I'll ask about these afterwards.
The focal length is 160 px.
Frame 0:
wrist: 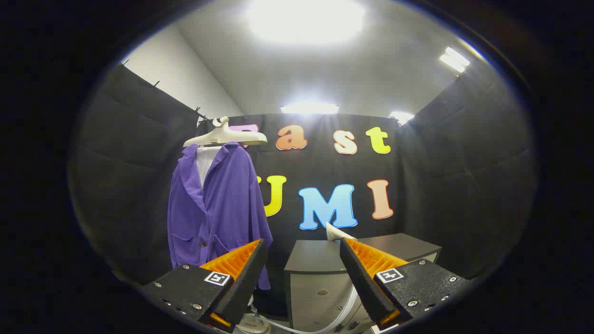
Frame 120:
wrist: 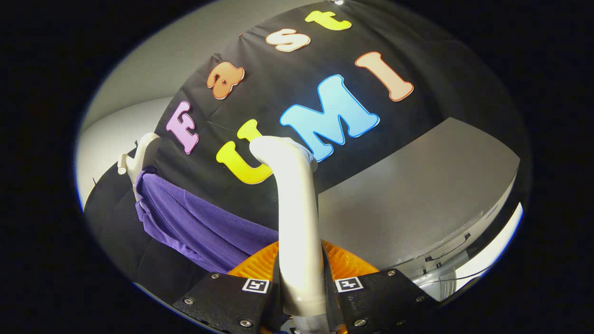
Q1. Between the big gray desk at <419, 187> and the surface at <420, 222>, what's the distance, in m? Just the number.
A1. 0.09

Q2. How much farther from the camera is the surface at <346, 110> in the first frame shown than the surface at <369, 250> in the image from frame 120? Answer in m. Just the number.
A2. 2.83

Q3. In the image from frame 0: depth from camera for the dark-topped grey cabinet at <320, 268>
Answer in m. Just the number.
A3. 0.34

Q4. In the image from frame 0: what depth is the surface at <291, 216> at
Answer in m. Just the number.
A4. 0.90

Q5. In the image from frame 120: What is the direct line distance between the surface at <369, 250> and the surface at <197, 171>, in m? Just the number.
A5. 0.99

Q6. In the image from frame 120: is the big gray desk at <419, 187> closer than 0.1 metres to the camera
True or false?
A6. False

